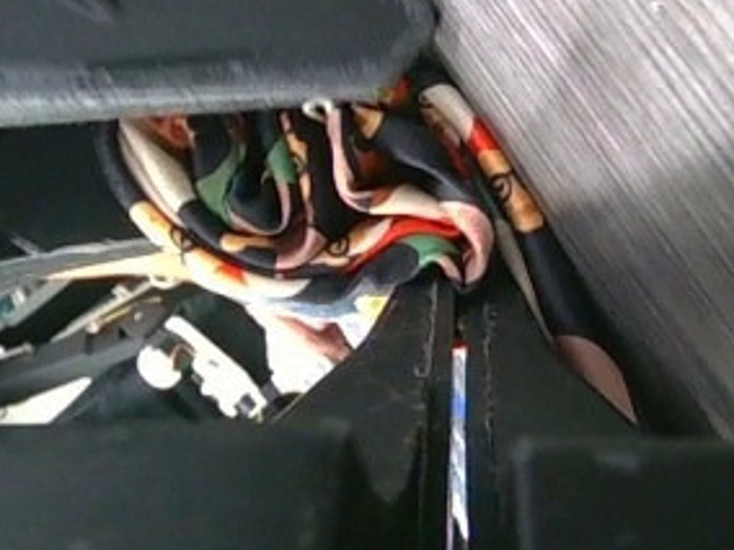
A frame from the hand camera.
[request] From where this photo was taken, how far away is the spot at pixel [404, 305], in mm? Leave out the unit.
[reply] 125
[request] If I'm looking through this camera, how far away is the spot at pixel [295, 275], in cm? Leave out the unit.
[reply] 14
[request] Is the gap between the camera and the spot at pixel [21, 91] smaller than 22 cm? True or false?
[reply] true
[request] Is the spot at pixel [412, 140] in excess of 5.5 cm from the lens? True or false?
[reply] true
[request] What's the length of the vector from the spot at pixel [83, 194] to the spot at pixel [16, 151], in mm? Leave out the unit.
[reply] 15
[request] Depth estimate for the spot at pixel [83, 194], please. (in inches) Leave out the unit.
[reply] 7
